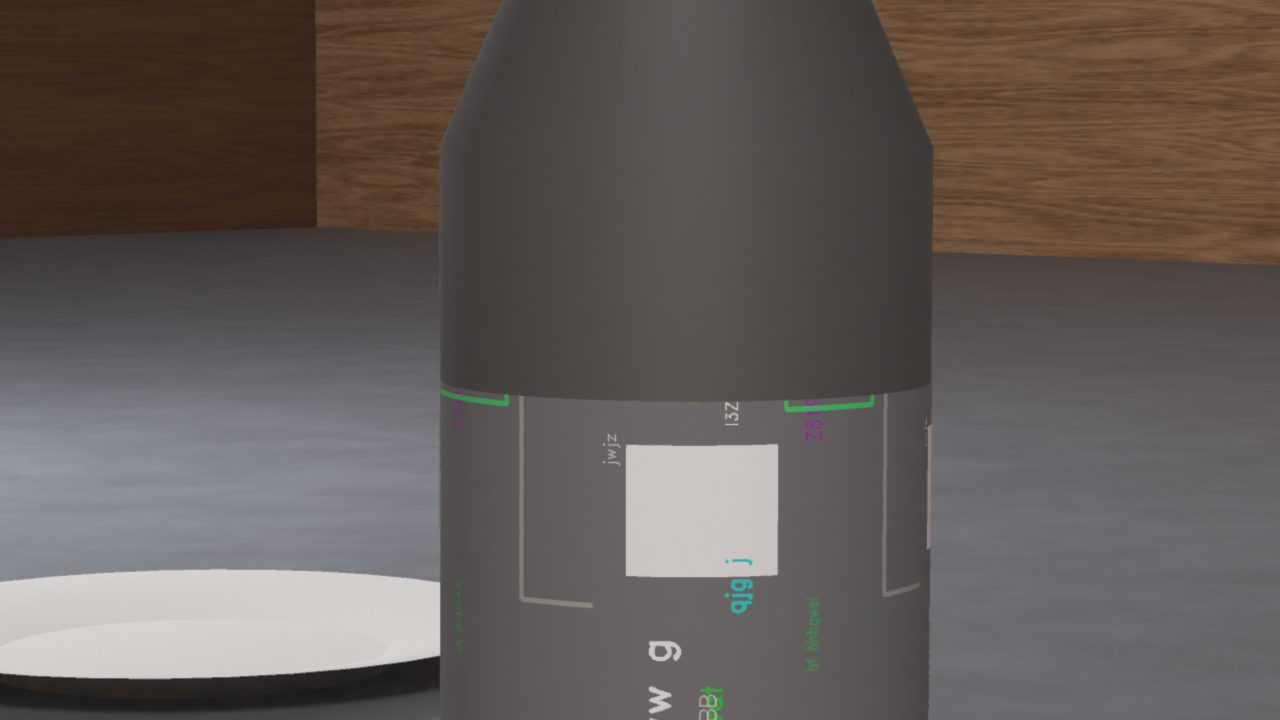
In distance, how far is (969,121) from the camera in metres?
4.226

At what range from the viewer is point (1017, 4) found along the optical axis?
4164mm

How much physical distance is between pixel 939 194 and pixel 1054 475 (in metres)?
2.598

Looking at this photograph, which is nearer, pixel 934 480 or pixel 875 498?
pixel 875 498

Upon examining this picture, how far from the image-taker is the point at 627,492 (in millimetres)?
465

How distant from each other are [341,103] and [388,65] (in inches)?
4.78

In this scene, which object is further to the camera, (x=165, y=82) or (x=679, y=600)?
(x=165, y=82)

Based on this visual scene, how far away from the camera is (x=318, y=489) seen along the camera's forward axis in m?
1.620

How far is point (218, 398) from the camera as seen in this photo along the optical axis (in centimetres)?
212.0

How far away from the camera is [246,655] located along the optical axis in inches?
43.61

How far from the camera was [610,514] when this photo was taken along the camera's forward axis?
1.529ft

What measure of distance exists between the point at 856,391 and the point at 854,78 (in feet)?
0.151

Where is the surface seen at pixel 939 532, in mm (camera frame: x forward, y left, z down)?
(1462, -135, 78)

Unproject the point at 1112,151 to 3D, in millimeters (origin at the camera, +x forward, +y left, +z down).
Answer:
(4079, -596, -263)

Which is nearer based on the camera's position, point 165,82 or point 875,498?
point 875,498

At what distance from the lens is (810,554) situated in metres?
0.469

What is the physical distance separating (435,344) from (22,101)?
2203mm
